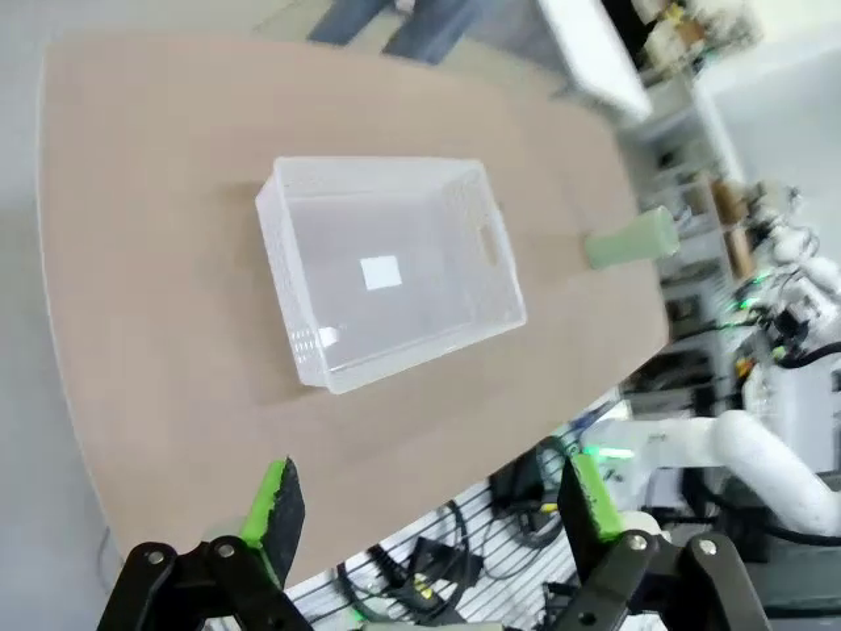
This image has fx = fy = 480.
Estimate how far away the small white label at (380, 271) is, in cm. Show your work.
Physical size ≈ 3.6 cm
Endpoints: (378, 256), (383, 287)
Apparent size = √((383 - 378)² + (287 - 256)²) = 31 px
Depth = focal length × physical size / apparent size = 480 × 3.6 / 31 = 55.7 cm
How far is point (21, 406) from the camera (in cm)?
81.1
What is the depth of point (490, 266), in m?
0.593
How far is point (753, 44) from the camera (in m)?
2.843
